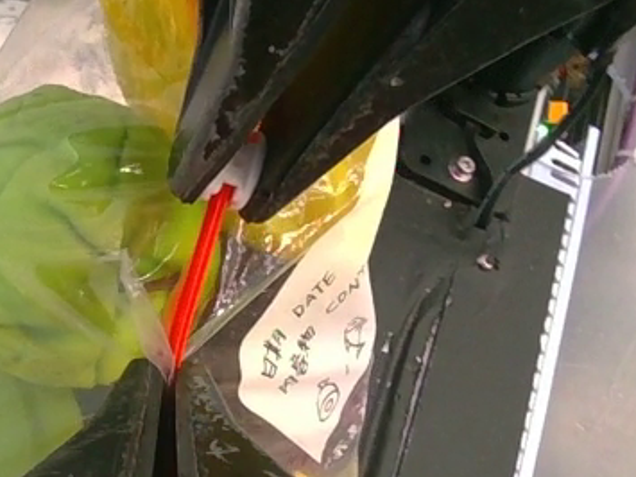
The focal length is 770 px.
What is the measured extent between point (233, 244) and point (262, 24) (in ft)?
0.177

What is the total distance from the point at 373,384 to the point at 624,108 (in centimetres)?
26.2

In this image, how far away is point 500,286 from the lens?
1.440 feet

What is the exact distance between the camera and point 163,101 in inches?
5.92

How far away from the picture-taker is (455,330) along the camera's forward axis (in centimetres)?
41.7

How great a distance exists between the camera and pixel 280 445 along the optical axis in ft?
0.586

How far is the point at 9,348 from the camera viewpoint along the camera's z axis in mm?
143

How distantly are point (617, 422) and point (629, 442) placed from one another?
12 mm

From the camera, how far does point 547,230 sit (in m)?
0.465

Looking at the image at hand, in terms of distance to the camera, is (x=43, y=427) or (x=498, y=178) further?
(x=498, y=178)

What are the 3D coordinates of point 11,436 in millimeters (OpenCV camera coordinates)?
(-62, 41, 148)

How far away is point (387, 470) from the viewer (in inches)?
14.72

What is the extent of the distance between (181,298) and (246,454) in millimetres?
45

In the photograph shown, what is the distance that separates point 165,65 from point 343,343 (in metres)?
0.077

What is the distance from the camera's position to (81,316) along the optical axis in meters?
0.138

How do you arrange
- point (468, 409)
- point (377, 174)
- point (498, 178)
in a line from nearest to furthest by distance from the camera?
1. point (377, 174)
2. point (468, 409)
3. point (498, 178)

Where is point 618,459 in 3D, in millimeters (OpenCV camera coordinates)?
(153, 116, 426)

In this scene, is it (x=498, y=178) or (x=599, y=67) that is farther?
(x=599, y=67)

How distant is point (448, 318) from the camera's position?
0.419 metres

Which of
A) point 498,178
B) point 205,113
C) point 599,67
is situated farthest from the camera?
point 599,67

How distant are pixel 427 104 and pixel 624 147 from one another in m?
0.135

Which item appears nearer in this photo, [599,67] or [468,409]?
[468,409]

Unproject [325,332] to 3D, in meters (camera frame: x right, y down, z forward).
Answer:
(0.001, 0.022, 0.178)
